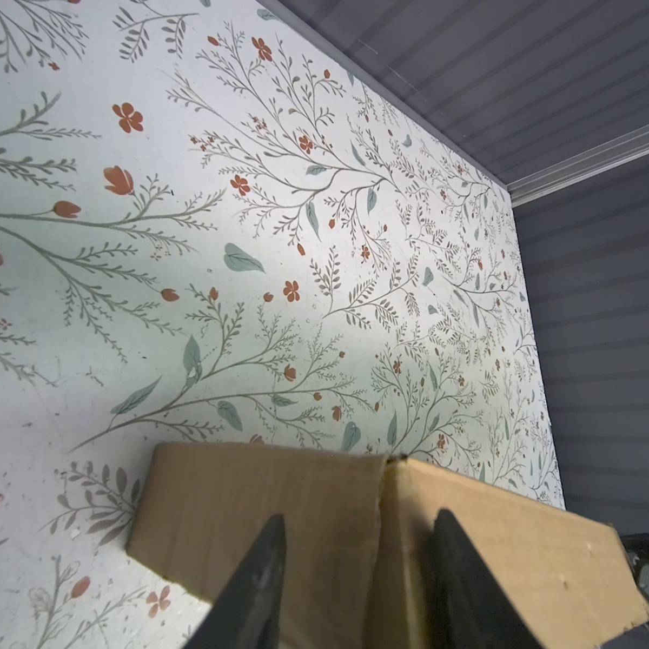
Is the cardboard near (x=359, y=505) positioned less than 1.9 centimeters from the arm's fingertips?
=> Yes
